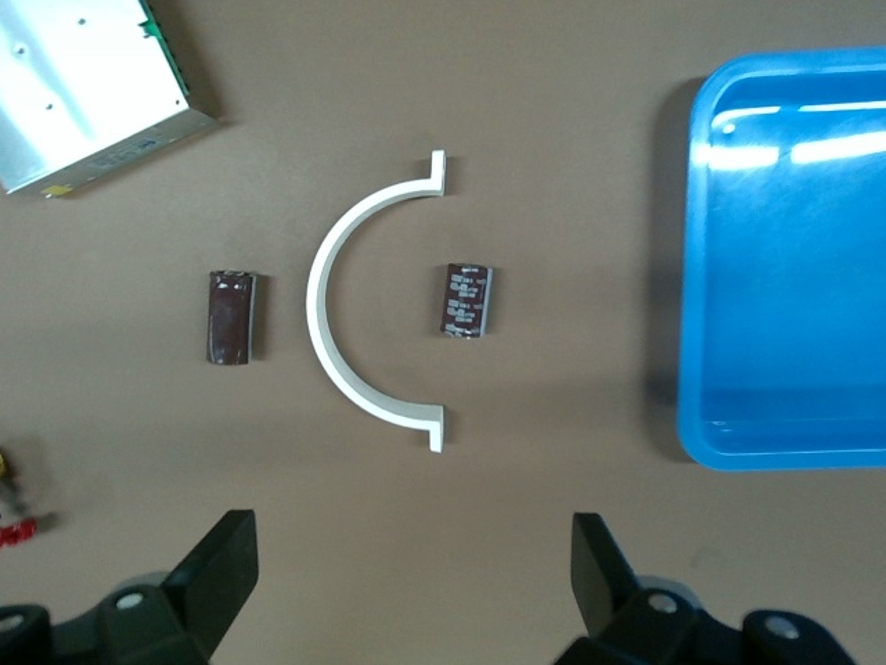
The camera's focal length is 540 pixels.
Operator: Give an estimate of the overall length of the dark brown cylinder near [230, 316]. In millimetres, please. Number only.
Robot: 63
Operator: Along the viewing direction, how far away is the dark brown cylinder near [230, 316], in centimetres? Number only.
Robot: 35.7
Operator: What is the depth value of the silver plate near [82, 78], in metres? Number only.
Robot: 0.318
